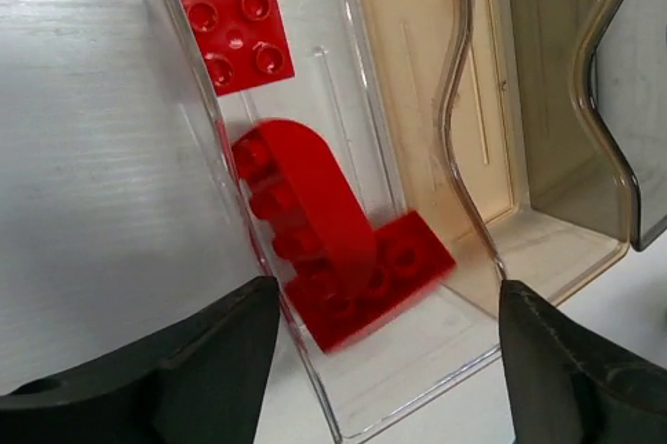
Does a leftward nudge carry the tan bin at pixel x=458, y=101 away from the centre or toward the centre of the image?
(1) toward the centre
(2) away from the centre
(1)
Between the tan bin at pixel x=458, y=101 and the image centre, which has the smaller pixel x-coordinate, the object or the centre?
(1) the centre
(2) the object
(1)
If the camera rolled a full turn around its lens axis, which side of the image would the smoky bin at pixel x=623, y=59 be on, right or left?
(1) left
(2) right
(2)
